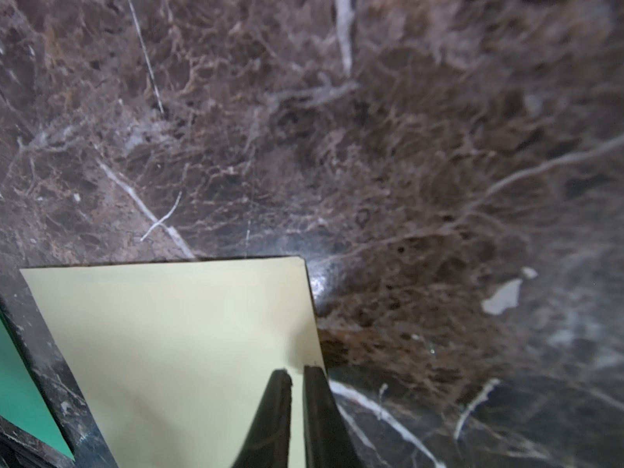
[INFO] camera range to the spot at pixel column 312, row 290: 9.1 centimetres.
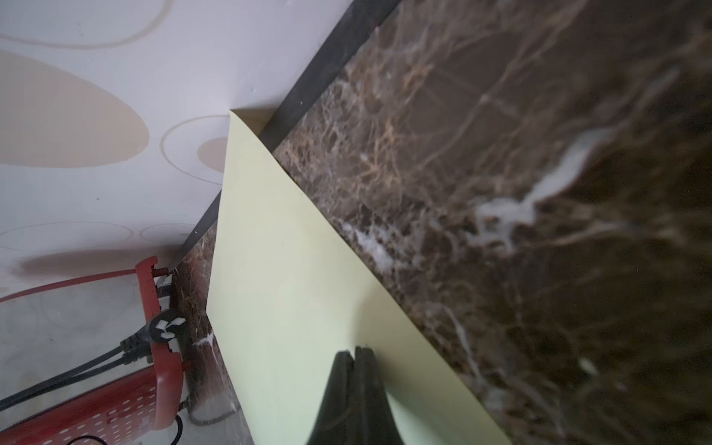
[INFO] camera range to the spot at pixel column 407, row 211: 7.8 centimetres.
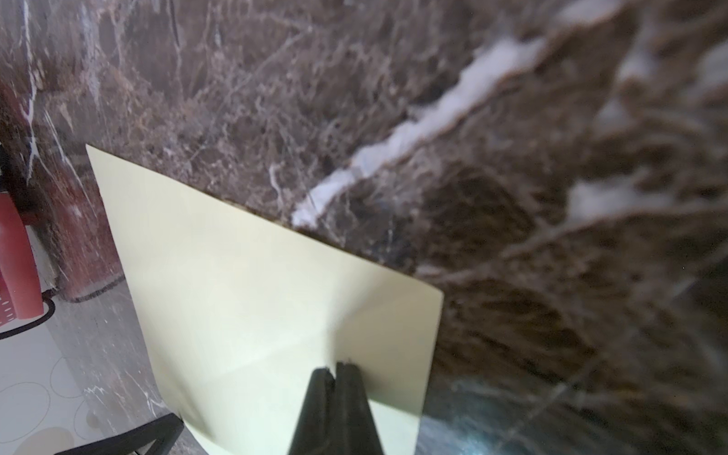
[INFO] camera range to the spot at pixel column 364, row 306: 8.4 centimetres.
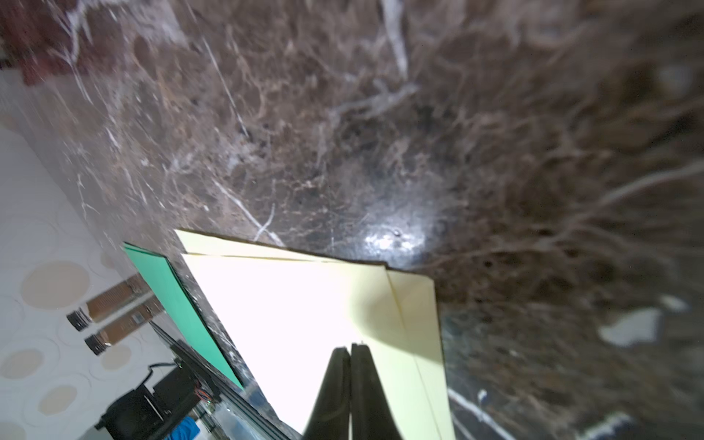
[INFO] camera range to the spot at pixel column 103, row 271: 63.0 centimetres.
